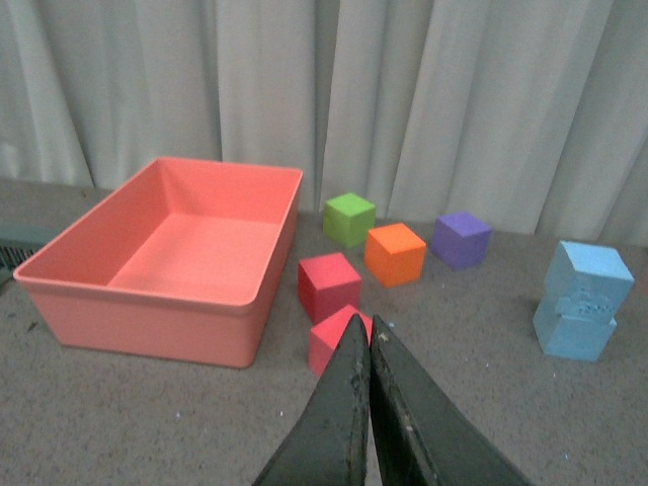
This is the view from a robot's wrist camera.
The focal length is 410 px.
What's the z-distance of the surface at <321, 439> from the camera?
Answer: ~6.1 cm
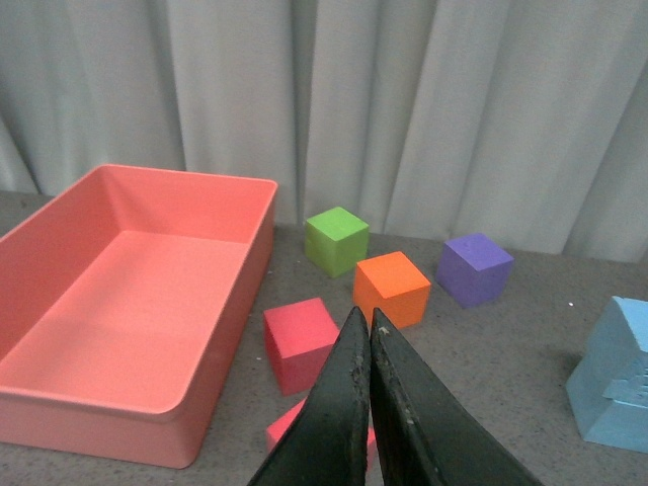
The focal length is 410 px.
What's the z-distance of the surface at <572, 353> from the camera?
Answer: ~44.1 cm
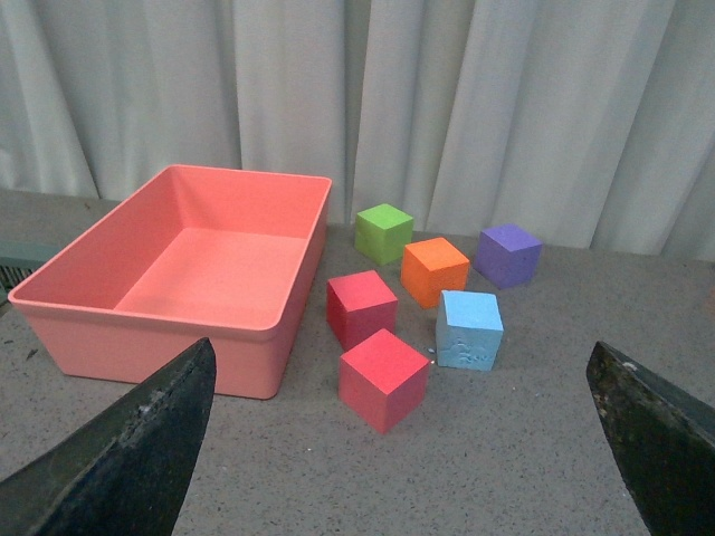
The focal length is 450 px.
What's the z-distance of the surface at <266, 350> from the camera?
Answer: ~38.1 cm
